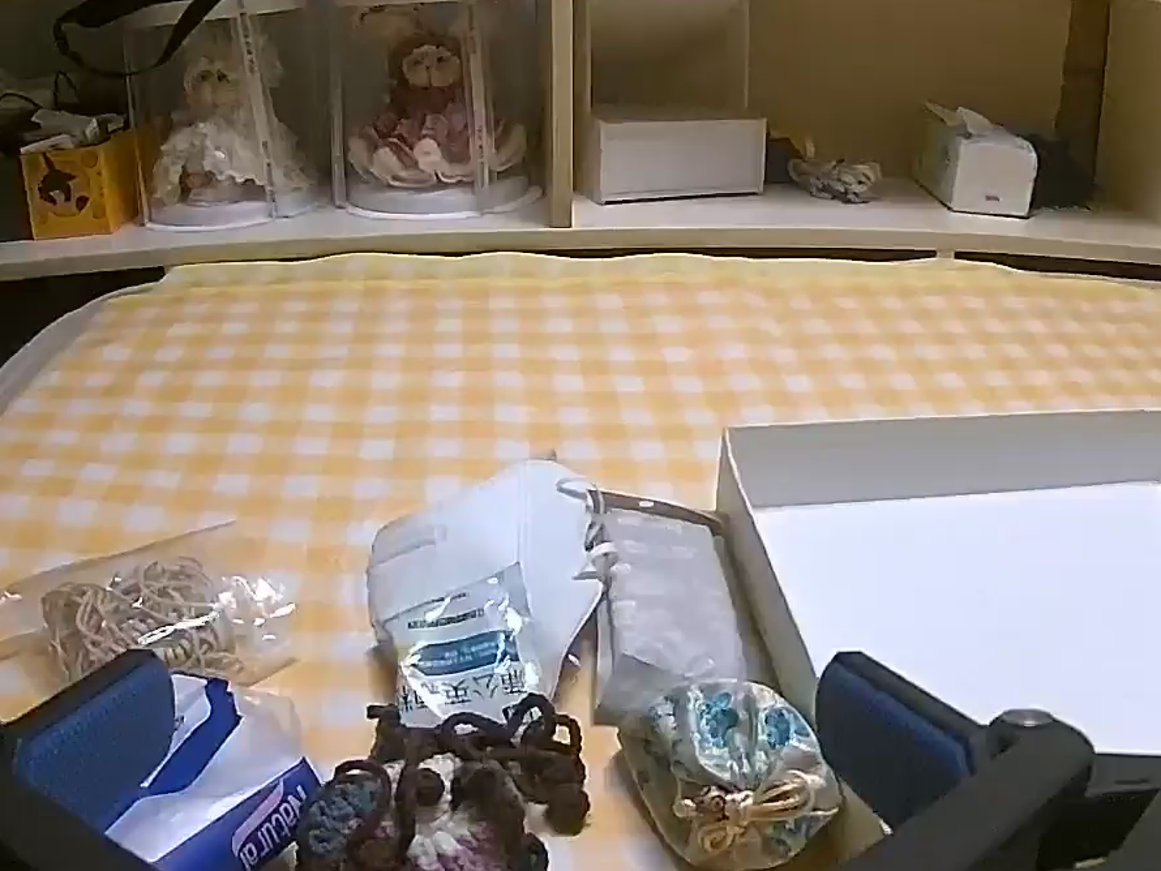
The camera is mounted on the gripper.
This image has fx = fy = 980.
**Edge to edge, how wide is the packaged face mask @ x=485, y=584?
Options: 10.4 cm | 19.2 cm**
10.4 cm

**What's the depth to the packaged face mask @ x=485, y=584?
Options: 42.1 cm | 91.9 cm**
42.1 cm

